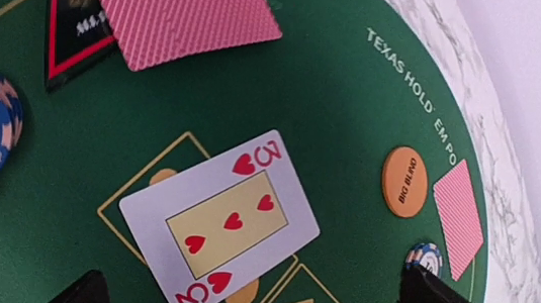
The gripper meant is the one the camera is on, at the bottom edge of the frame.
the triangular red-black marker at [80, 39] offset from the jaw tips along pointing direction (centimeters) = 7.2
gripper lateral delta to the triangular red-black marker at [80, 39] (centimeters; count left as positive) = 7.3
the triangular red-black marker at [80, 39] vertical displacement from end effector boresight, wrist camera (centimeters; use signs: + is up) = 5.9
